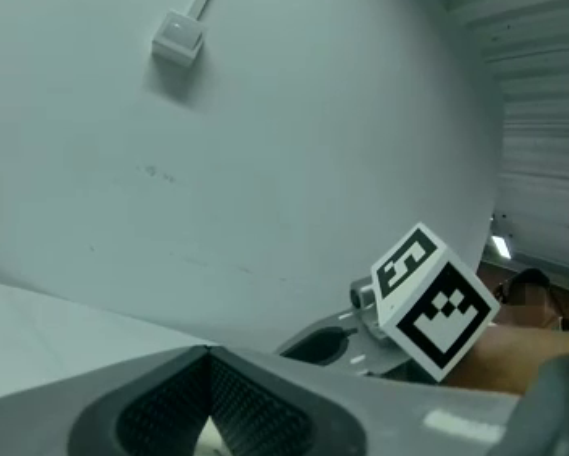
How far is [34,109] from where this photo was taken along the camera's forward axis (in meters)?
0.25

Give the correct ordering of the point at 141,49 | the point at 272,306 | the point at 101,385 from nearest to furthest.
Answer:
the point at 101,385 → the point at 141,49 → the point at 272,306

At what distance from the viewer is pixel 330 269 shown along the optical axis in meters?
0.70

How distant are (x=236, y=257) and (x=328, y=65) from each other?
0.53 metres

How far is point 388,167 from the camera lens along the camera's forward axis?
2.511 feet

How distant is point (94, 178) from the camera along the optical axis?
342mm

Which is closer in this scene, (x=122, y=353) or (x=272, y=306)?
(x=122, y=353)

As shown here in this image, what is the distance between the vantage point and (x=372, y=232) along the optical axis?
77.6 cm

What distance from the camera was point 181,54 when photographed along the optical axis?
0.35m

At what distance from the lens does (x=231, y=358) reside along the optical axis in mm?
94

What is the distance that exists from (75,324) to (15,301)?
12.2 cm

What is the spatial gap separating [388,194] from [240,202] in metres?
0.51

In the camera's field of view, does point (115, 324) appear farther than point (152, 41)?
Yes

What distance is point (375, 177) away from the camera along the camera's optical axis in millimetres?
737

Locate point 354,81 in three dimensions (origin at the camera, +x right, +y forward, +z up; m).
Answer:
(0.212, 0.634, 0.393)

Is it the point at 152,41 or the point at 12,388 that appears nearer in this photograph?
the point at 12,388

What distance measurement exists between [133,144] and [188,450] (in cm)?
45.1

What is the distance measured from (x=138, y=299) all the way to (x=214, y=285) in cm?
16.9

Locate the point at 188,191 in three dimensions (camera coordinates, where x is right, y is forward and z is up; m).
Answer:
(-0.184, 0.445, 0.072)

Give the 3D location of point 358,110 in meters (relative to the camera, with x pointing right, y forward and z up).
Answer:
(0.214, 0.654, 0.314)

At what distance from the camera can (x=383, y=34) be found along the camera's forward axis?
684mm

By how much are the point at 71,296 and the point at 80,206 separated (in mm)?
189

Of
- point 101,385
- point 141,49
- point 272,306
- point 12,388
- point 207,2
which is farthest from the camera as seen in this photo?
point 272,306
